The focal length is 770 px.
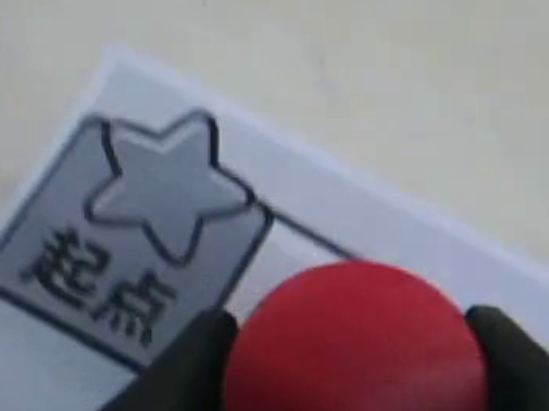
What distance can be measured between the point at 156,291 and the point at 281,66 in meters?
0.064

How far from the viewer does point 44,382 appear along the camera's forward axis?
0.179 metres

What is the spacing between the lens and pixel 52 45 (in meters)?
0.198

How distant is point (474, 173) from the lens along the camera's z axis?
18.7 cm

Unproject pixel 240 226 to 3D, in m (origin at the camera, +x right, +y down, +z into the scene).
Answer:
(-0.008, 0.005, 0.186)

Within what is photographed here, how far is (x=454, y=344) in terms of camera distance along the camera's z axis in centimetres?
9.4

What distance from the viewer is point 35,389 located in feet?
0.587

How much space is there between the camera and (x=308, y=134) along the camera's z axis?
7.49 inches

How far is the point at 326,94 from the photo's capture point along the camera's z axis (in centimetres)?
19.3

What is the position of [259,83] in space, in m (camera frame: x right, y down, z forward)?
(-0.004, -0.031, 0.194)

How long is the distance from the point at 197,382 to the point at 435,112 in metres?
0.119

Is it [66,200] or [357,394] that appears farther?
[66,200]

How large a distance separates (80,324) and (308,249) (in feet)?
0.181

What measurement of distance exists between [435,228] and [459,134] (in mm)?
25

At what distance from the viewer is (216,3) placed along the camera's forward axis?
200 mm

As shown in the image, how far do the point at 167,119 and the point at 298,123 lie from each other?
1.28 inches

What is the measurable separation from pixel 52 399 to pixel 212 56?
90 millimetres

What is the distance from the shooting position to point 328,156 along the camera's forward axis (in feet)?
0.619

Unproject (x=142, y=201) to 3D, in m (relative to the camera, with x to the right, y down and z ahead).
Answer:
(-0.032, -0.001, 0.188)

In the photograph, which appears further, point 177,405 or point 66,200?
point 66,200
